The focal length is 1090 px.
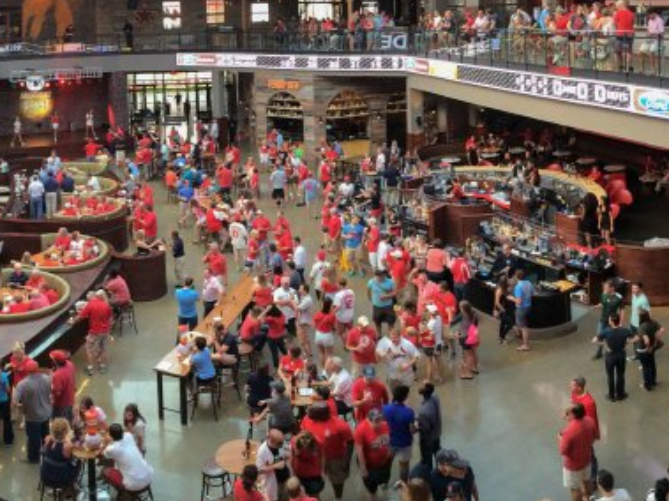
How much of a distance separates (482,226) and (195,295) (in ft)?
24.7

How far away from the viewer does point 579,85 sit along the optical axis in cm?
2026

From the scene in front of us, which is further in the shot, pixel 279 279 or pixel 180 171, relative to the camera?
pixel 180 171

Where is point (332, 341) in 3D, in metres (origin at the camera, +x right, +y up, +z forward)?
(-0.03, -1.31, 15.84)

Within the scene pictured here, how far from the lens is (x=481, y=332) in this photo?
18.0 m

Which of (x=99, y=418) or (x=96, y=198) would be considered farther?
(x=96, y=198)

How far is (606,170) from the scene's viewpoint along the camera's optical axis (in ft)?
90.0

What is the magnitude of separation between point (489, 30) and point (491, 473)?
48.9ft

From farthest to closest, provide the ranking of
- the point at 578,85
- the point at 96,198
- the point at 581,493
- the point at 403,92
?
the point at 403,92 > the point at 96,198 > the point at 578,85 > the point at 581,493

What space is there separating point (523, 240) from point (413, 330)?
6378 mm

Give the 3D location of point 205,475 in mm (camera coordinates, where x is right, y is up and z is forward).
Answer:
(-1384, -2416, 11724)

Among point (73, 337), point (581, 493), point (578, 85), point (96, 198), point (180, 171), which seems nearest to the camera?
point (581, 493)

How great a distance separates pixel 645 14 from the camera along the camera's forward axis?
20674 millimetres

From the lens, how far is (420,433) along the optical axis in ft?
39.5

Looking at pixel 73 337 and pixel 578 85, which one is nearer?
pixel 73 337

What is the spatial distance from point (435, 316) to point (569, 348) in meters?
2.94

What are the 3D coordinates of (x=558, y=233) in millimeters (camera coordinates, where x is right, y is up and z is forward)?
(4182, 319, 20806)

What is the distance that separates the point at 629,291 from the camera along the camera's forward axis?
60.6ft

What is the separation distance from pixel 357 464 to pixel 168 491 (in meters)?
2.26

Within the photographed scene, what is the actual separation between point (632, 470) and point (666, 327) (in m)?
5.60

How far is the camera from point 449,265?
19016 millimetres

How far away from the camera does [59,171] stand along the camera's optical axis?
27046 mm

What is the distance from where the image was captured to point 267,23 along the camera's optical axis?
45250 millimetres
